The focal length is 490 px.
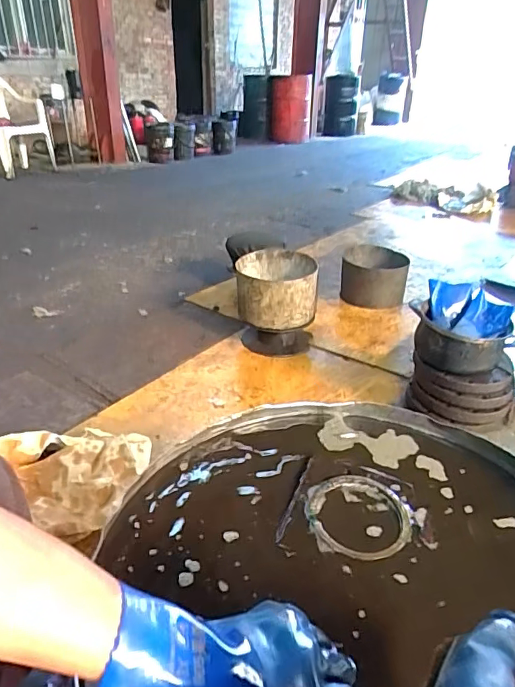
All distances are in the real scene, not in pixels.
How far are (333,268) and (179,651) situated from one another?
2.13 meters

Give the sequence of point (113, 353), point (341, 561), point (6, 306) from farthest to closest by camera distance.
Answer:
point (6, 306)
point (113, 353)
point (341, 561)

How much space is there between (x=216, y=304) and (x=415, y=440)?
140.4cm

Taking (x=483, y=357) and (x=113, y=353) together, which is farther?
(x=113, y=353)

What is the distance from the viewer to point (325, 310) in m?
2.02

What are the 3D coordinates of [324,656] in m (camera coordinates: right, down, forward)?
(0.056, 0.261, 0.410)

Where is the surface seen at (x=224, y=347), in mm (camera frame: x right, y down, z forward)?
(-115, 15, 1722)

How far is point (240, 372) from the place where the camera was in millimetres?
1635

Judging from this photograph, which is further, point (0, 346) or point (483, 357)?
point (0, 346)

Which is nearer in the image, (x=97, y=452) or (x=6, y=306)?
(x=97, y=452)

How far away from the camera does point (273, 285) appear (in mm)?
1559

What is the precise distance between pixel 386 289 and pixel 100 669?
6.093ft

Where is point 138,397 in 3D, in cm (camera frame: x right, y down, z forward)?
(-35.3, 16.0, 146.4)

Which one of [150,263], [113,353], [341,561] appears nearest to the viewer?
[341,561]

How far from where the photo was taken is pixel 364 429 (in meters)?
0.77

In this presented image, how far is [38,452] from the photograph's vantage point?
1127mm

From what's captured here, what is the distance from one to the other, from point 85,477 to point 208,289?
1220 millimetres

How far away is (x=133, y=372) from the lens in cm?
157.0

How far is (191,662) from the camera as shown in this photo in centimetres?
34.4

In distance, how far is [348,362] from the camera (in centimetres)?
169.1

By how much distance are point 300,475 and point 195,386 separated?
91.5 centimetres

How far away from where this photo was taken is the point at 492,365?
4.166 ft

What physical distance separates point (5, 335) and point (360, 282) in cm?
139.7
